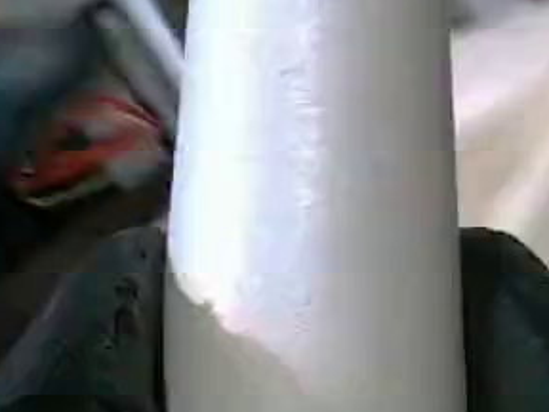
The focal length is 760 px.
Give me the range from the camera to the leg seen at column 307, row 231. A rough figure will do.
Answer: Around 8 cm.
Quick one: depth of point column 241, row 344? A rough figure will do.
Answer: Around 8 cm.
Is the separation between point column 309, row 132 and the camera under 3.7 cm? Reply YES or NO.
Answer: NO.
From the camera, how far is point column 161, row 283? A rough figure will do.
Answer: Around 9 cm.
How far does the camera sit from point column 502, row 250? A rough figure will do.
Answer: Around 9 cm.
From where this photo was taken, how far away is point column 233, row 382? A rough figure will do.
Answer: Around 8 cm.
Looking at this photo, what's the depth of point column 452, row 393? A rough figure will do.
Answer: Around 8 cm.
